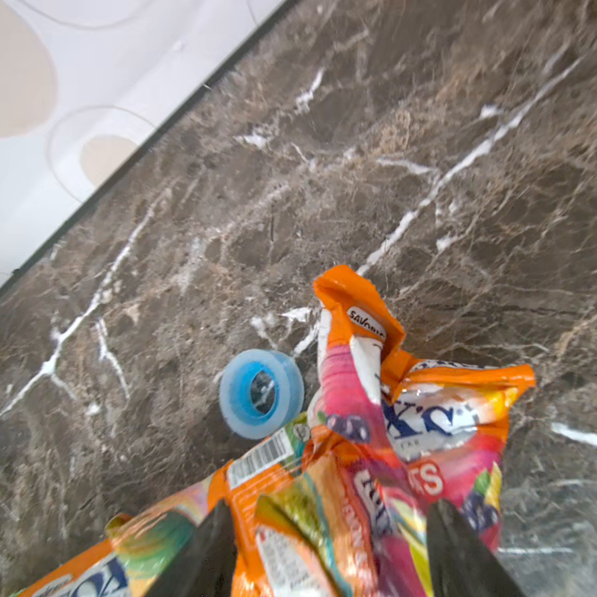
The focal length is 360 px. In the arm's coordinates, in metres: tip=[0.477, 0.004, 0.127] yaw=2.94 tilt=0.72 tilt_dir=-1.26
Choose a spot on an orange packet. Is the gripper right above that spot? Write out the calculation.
Orange packet: at (381, 461)
Spot straight below the gripper: (374, 478)
Error right in the image ≈ 0.003 m
Error up in the image ≈ 0.006 m
Image right, in the arm's axes = (cos(yaw), sin(yaw)) = (cos(2.94), sin(2.94)) = (-0.980, 0.200)
Image up, in the arm's axes = (-sin(yaw), cos(yaw)) = (-0.200, -0.980)
Move = error right × image right + error up × image up = 0.003 × (-0.980, 0.200) + 0.006 × (-0.200, -0.980) = (-0.004, -0.005) m
Target = tip + move = (0.477, 0.004) + (-0.004, -0.005) = (0.473, -0.001) m
Length of the move = √((-0.004)² + (-0.005)²) = 0.006 m
Lined up (within 0.02 m)? 0.006 < 0.02, so yes
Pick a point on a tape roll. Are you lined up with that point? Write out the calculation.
Tape roll: at (261, 394)
Spot straight below the gripper: (374, 478)
Error right in the image ≈ -0.088 m
Error up in the image ≈ 0.024 m
Image right, in the arm's axes = (cos(yaw), sin(yaw)) = (cos(2.94), sin(2.94)) = (-0.980, 0.200)
Image up, in the arm's axes = (-sin(yaw), cos(yaw)) = (-0.200, -0.980)
Move = error right × image right + error up × image up = -0.088 × (-0.980, 0.200) + 0.024 × (-0.200, -0.980) = (0.081, -0.041) m
Target = tip + move = (0.477, 0.004) + (0.081, -0.041) = (0.558, -0.037) m
Length of the move = √(0.081² + (-0.041)²) = 0.091 m
Lined up (within 0.02 m)? 0.091 ≥ 0.02, so no
